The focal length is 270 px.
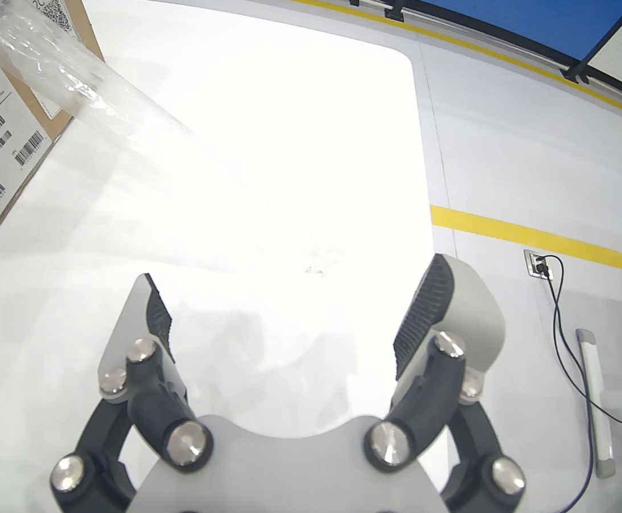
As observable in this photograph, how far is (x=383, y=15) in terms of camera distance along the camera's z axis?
1760 mm

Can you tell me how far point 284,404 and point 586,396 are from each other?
1.237m

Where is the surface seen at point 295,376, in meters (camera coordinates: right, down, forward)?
(-0.012, 0.082, 0.185)

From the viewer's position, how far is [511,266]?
107.5cm

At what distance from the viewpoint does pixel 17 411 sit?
0.148 m

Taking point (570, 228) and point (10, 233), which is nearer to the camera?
point (10, 233)

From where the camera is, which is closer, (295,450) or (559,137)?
(295,450)

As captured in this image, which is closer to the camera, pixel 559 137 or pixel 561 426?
pixel 561 426

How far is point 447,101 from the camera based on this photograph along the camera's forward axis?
145.5cm

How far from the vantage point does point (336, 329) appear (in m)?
0.202

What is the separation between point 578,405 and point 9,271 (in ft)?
4.515

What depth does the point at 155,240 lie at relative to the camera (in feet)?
0.671

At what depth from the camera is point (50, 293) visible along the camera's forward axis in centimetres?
17.7

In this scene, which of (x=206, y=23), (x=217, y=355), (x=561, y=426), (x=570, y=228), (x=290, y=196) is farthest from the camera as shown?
(x=570, y=228)

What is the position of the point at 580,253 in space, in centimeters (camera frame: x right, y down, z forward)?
(119.2, -0.6, 119.5)

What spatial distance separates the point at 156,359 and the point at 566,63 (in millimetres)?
3054

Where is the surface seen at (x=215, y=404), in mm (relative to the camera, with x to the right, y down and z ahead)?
(-61, 93, 170)

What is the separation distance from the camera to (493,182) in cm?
126.0

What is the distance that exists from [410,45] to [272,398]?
213.8 cm

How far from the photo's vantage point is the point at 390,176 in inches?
10.74

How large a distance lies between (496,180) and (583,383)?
85.6 cm

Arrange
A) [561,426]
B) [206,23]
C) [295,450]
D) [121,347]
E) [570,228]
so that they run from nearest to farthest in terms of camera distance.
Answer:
[295,450] < [121,347] < [206,23] < [561,426] < [570,228]

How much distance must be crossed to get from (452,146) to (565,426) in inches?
45.27
